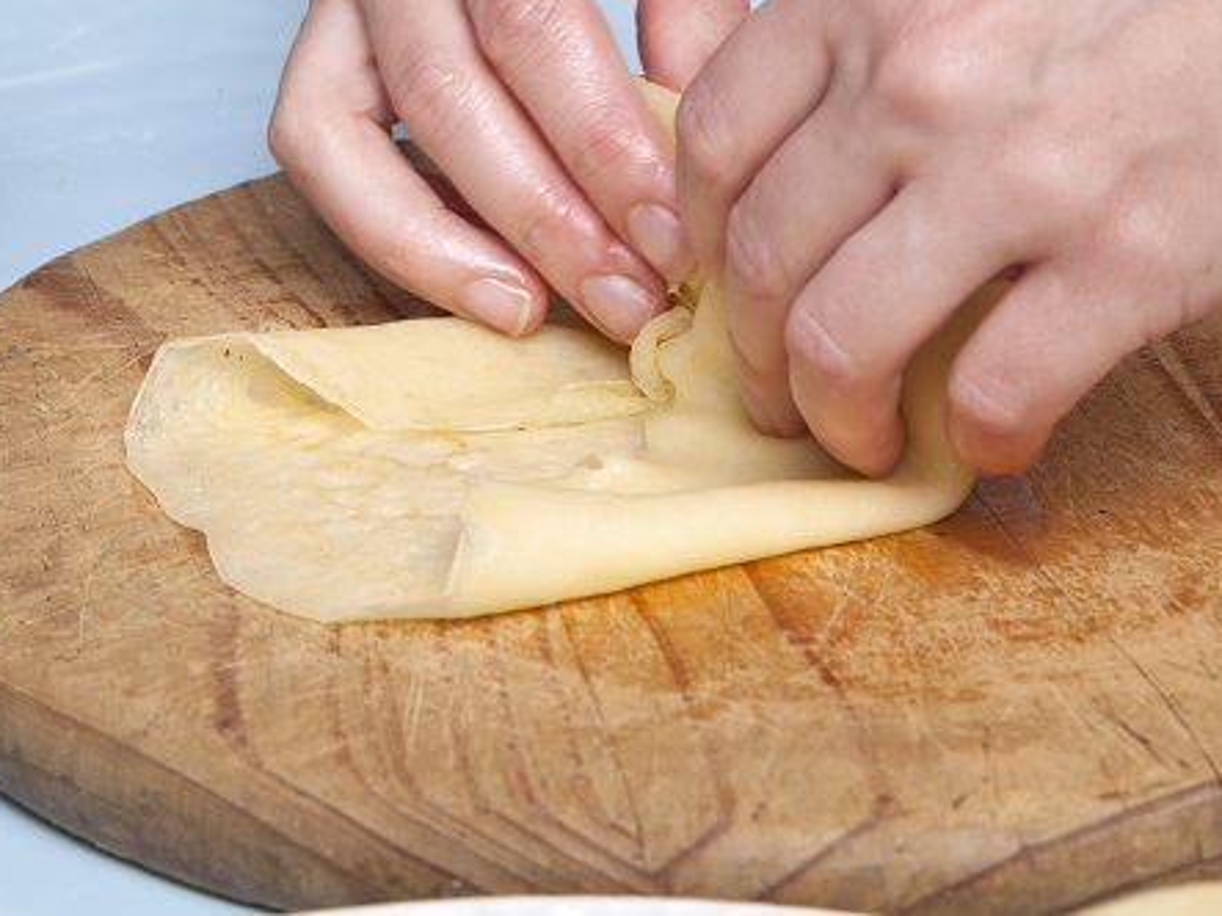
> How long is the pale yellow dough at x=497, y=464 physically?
6.5 inches
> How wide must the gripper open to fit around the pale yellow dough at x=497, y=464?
4.2 inches
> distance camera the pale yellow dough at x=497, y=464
28.7 inches
